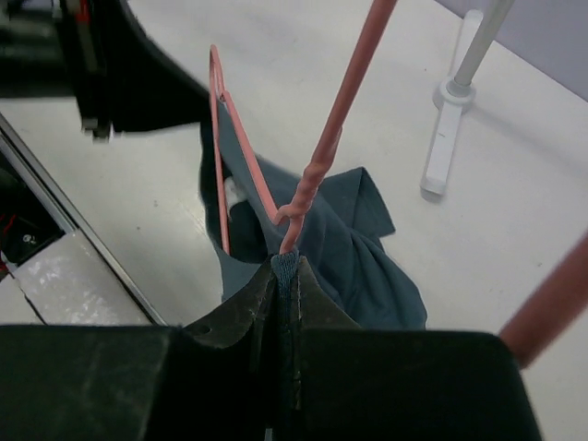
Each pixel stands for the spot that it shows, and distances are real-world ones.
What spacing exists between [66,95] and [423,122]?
0.47 metres

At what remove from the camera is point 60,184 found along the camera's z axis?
514 millimetres

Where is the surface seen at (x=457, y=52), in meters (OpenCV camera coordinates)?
(0.275, -0.283, 0.596)

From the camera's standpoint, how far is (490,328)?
0.44 m

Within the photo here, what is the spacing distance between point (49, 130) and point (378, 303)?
53.7cm

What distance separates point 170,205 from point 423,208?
35.0cm

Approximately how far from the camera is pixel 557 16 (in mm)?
531

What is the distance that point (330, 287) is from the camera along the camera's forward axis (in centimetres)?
41.3

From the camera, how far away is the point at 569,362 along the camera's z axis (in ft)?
1.40

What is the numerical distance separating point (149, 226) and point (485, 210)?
463 mm

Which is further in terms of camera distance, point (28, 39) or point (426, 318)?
point (426, 318)

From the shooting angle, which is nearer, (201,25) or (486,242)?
(486,242)

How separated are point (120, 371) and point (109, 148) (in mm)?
579

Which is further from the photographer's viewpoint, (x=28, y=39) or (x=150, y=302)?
(x=150, y=302)

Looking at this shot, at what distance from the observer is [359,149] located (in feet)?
1.76

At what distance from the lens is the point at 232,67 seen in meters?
0.59

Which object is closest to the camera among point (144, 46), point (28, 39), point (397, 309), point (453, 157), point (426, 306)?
point (28, 39)

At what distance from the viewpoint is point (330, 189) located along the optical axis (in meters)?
0.49

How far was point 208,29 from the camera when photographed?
0.62 m

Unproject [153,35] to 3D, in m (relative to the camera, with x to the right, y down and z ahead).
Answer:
(-0.241, -0.318, 0.619)

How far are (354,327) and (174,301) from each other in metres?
0.41

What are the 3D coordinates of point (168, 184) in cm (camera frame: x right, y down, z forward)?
(-17.7, -5.2, 51.4)

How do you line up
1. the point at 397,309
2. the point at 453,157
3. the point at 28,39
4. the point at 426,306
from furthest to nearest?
the point at 453,157, the point at 426,306, the point at 397,309, the point at 28,39
